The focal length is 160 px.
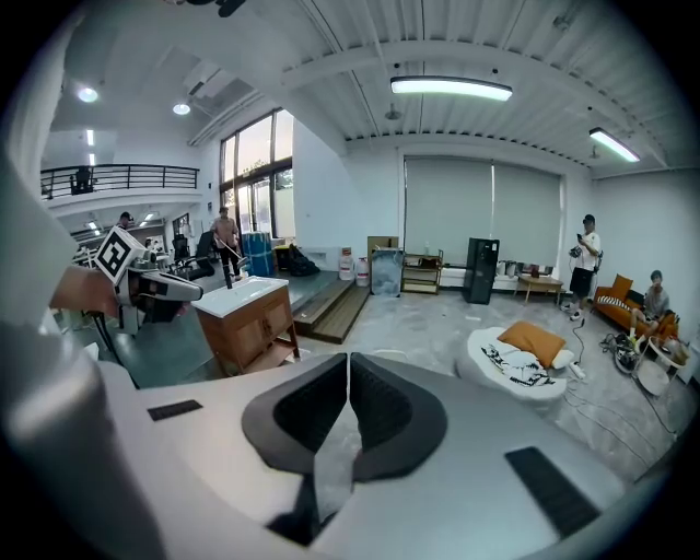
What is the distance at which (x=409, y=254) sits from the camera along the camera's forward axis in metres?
2.96

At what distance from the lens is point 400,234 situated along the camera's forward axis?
2.97 metres

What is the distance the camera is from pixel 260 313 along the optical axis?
98.5 cm

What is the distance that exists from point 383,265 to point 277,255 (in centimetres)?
234.5

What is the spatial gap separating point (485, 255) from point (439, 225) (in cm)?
103.3

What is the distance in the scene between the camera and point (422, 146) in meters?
2.44

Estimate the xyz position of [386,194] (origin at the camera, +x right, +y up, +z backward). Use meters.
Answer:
(0.632, 1.519, -2.879)

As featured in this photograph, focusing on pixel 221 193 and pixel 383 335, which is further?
pixel 221 193

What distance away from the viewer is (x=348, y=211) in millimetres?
3166

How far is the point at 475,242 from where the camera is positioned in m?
2.17

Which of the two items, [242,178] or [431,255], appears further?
[242,178]

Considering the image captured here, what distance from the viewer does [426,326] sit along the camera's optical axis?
1853 millimetres

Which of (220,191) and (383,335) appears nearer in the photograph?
(383,335)

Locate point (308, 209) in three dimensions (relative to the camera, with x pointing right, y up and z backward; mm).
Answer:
(-958, 1445, -3419)

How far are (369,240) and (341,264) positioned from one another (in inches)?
27.76

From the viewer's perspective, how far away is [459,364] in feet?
3.64

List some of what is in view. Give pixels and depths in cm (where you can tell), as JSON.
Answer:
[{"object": "round white cushion", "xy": [508, 368]}, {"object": "wooden vanity", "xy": [253, 335], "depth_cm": 92.5}, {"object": "orange pillow", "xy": [532, 339]}, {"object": "strip light", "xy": [451, 86]}]

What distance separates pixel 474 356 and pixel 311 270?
112.88 inches
